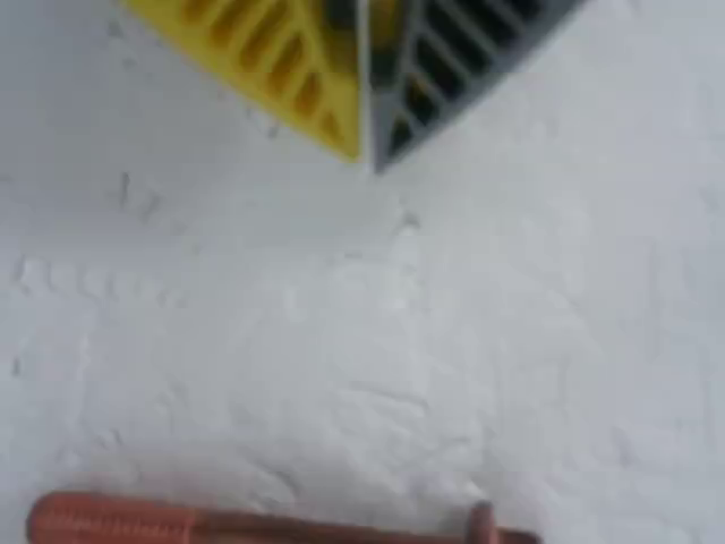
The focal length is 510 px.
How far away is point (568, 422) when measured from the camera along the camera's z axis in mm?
154

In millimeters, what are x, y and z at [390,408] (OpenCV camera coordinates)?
(12, 42, 152)

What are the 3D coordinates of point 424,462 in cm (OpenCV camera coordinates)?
(2.1, 5.7, 14.9)

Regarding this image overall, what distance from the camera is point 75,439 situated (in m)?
0.147

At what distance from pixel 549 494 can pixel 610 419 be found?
0.029m

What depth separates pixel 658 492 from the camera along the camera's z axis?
149 millimetres

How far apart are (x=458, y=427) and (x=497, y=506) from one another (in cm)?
2.3

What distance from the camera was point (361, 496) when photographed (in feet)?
0.478

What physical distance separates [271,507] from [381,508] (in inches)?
1.21

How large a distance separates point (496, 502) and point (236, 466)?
0.075 metres

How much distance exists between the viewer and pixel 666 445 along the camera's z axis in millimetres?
153

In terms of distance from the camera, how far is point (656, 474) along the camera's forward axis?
0.494 ft

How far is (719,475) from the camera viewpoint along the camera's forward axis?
152mm

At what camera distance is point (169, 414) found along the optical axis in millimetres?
149

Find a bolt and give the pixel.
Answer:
[262,526]
